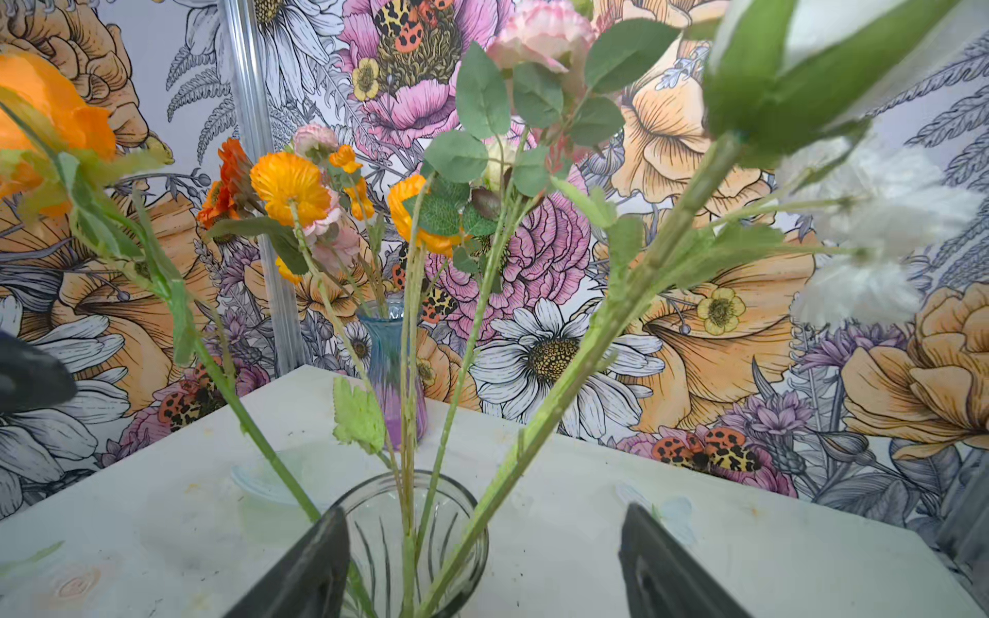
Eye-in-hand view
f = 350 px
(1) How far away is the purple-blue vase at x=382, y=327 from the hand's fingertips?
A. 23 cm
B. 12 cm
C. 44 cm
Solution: C.
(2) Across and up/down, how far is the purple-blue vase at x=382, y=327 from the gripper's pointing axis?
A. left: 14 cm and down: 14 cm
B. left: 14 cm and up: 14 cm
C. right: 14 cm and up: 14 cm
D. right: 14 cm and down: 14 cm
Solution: A.
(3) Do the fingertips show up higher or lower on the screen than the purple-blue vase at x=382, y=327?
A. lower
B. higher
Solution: A.
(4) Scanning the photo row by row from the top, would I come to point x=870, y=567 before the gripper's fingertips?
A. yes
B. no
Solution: B.
